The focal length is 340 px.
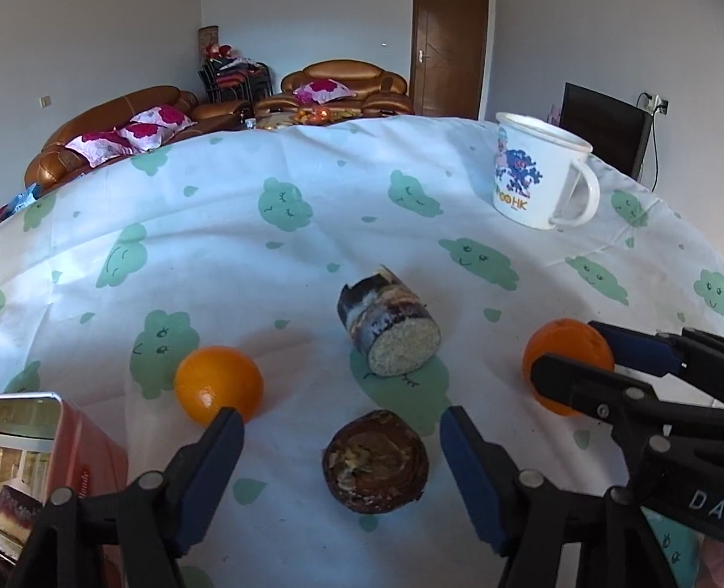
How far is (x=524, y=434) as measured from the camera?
0.133m

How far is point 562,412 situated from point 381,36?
4.237 meters

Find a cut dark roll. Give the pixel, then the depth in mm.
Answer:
(388, 320), 141 mm

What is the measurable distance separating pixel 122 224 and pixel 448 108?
4.220 meters

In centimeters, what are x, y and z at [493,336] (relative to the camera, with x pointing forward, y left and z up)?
(18.0, -7.5, -2.3)

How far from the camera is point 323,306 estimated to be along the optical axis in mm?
192

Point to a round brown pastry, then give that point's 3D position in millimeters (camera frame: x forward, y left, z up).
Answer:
[375, 468], at (99, -5, -56)

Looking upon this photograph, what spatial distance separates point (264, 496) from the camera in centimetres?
11.0

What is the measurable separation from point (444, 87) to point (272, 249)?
4187 millimetres

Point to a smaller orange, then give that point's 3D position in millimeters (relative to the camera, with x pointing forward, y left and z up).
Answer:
(218, 384), at (120, 56, -35)

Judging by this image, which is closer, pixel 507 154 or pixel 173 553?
pixel 173 553

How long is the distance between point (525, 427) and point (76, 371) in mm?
249

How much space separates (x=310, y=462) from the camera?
0.404 ft

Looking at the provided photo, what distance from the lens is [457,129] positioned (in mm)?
356

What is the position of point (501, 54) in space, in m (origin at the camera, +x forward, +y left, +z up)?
(2.810, -1.570, 2.680)

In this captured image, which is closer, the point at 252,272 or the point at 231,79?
the point at 252,272

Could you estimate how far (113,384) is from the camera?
14.1 cm

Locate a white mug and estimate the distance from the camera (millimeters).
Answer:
(539, 174), 256 millimeters

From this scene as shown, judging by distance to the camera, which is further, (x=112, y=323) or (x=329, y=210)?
(x=329, y=210)

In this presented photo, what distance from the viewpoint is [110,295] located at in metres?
0.197

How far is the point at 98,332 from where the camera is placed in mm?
169
